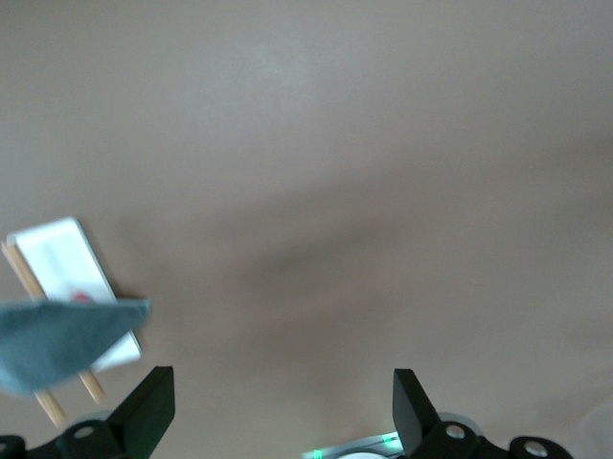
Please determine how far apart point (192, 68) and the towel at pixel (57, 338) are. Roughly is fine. 393 mm
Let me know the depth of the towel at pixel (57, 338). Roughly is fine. 478 mm
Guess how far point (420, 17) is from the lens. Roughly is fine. 474 mm
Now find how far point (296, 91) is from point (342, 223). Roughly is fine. 195 mm
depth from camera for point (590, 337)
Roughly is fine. 629 mm
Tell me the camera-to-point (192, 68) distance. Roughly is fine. 480 mm
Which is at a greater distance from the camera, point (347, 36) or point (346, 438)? Point (346, 438)
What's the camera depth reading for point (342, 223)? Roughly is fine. 551 mm
